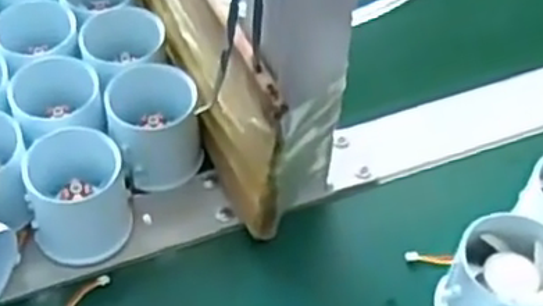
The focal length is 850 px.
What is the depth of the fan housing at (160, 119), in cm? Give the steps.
Edges: (153, 63), (153, 191)
Actual span ≈ 7.2 cm
Span in the image = 191 − 63 = 128 px
Depth = focal length × actual span / span in the image = 850 × 7.2 / 128 = 47.8 cm
